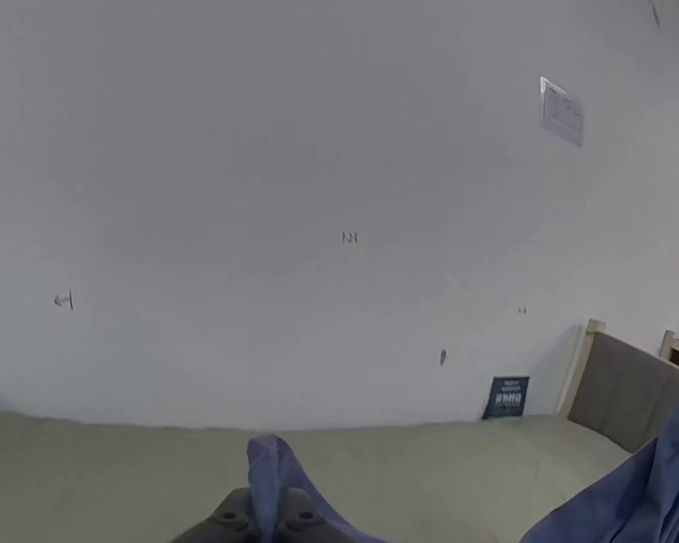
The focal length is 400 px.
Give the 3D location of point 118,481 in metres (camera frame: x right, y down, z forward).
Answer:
(-0.388, 0.373, 0.570)

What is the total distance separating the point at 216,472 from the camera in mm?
682

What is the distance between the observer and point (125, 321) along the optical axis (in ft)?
2.60

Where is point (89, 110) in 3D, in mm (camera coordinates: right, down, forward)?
(-510, -364, 701)

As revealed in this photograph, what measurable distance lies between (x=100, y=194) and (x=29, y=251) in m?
0.21

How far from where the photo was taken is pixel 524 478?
823mm

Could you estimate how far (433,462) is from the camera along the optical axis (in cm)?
85.4

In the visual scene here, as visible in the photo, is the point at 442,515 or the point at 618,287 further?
the point at 618,287

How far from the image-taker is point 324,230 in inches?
36.27

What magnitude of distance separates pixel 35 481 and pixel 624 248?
190.8 cm

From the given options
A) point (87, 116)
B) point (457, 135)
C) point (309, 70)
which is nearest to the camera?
point (87, 116)

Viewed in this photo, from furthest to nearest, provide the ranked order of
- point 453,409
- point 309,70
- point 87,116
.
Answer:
point 453,409 → point 309,70 → point 87,116

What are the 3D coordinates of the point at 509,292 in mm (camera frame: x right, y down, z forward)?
(511, 51, 1146)

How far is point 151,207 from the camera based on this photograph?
78.2 centimetres

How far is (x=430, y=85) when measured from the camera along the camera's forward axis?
3.135ft

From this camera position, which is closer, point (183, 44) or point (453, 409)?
point (183, 44)

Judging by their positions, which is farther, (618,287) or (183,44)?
(618,287)

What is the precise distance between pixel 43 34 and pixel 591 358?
180.2 cm

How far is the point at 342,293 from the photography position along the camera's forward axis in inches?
37.85

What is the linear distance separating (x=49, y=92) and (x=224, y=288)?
0.60m

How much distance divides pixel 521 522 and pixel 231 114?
104.3cm

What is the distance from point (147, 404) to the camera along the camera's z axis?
0.83m

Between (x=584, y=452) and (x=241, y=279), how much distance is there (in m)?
1.08
